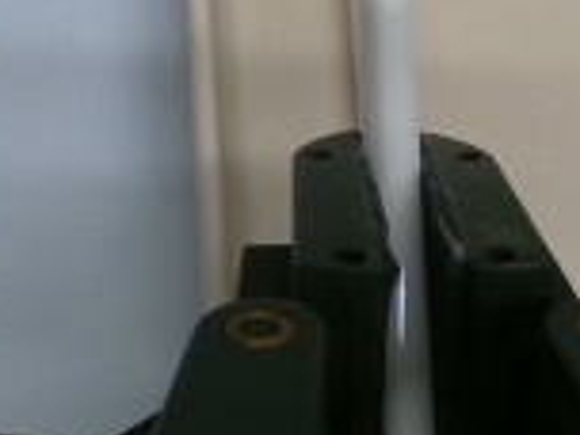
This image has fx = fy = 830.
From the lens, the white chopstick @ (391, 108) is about 10.6 centimetres away.
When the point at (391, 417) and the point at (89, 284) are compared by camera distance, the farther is the point at (89, 284).
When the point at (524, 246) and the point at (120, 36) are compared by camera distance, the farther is the point at (120, 36).
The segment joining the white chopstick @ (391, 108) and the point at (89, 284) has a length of 4.9 centimetres.
